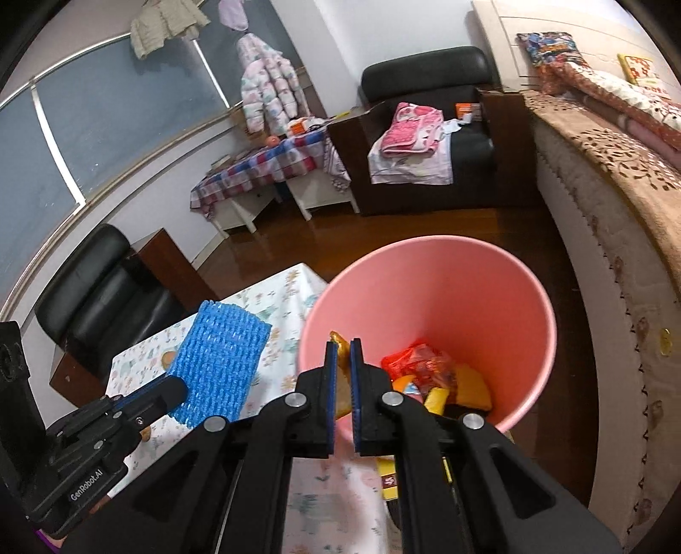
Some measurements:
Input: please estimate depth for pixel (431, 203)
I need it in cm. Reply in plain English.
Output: The range from the camera to pixel (431, 203) is 117.5 cm.
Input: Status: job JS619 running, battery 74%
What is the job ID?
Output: The job ID is JS619.
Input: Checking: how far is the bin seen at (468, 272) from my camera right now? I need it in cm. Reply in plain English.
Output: The range from the camera to the bin seen at (468, 272) is 27.1 cm.
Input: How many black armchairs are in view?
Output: There are two black armchairs.
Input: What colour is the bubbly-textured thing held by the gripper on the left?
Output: Bright blue
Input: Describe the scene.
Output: A gripper is held over a round tub with some colourful items inside, next to a table with a patterned white cloth. Behind it are dark armchairs, a small table with a checked cloth and clothes hanging by the window. A bed with a brown patterned cover runs along the right side.
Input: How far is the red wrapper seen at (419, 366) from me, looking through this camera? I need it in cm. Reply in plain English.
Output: The depth of the red wrapper seen at (419, 366) is 34.3 cm.
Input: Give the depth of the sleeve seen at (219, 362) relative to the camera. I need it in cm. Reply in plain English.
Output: The distance between the lens and the sleeve seen at (219, 362) is 14.5 cm.
